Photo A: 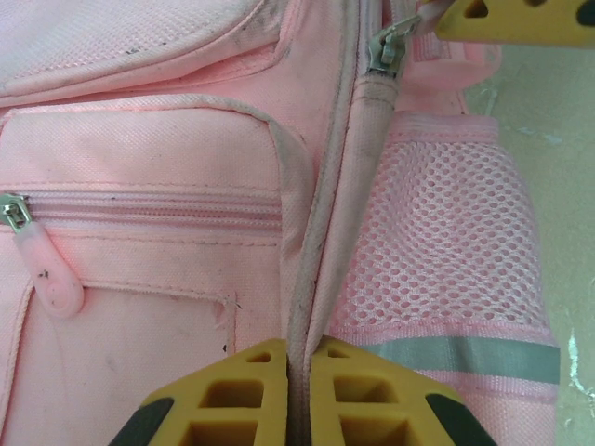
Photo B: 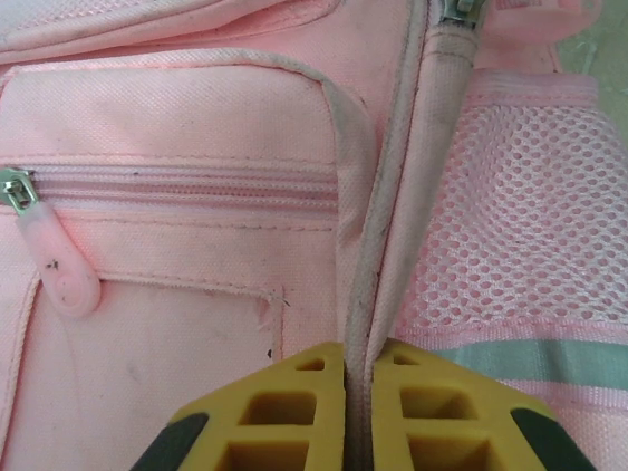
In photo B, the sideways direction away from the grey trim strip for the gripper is left.
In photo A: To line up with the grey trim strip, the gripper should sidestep right.
